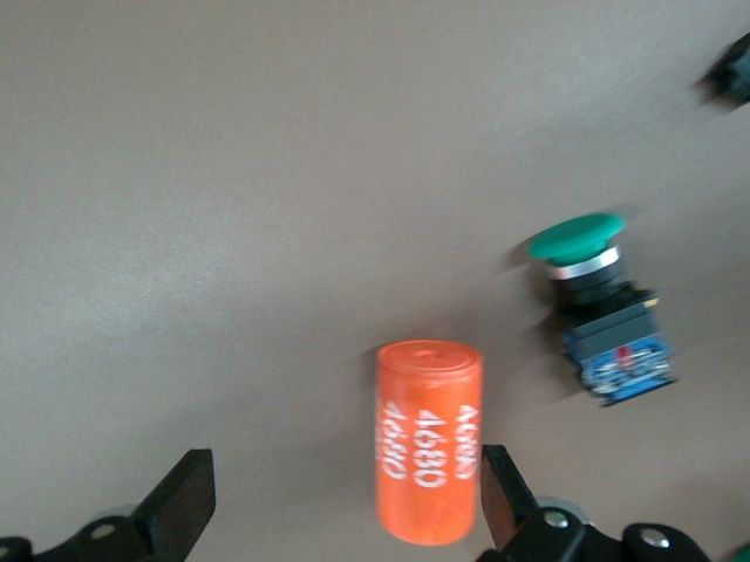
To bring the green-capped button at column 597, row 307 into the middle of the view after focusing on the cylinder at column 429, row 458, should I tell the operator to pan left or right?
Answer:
right
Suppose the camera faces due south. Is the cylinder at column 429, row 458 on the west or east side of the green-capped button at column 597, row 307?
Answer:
east
